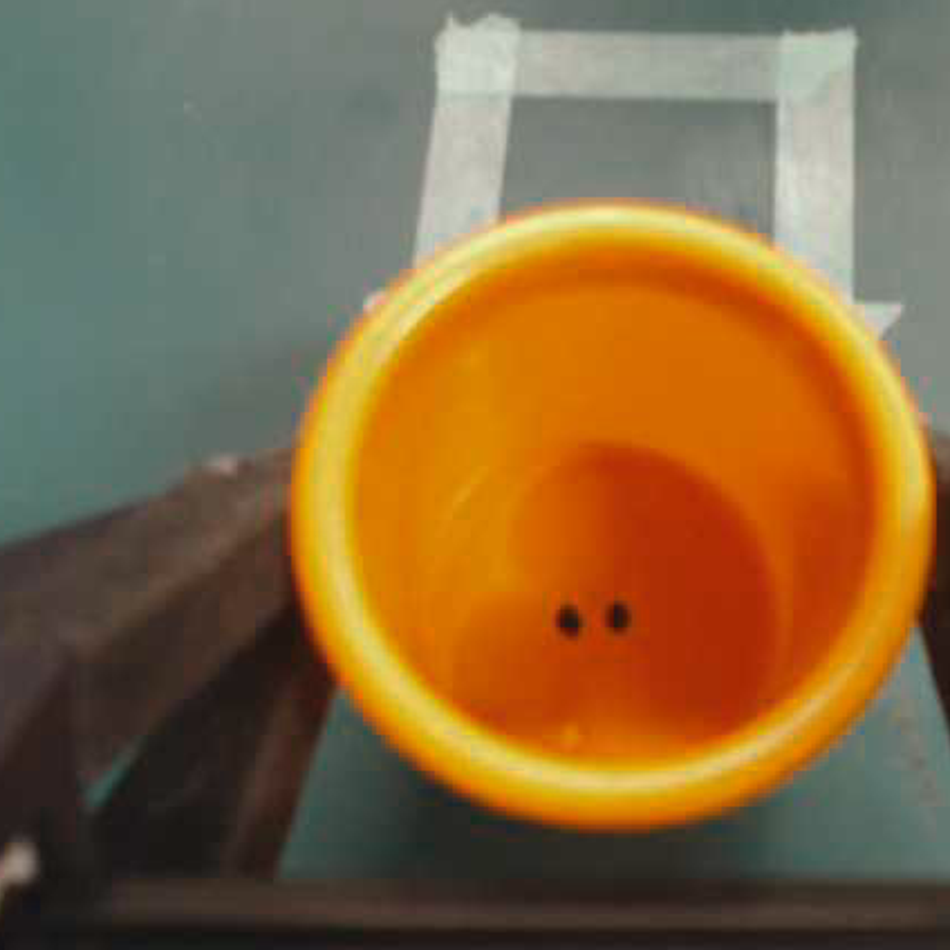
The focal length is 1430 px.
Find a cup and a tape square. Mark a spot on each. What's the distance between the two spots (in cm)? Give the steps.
Cup: pixel (612, 516), depth ≈ 15.6 cm
Tape square: pixel (630, 63), depth ≈ 20.7 cm
Gap in the image plane ≈ 6.2 cm
Depth gap = 20.7 − 15.6 = 5.1 cm
Distance = √(gap in the image plane² + depth gap²) = √(6.2² + 5.1²) = 8.0 cm
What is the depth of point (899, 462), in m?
0.126
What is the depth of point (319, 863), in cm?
15.9
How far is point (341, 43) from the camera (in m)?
0.210
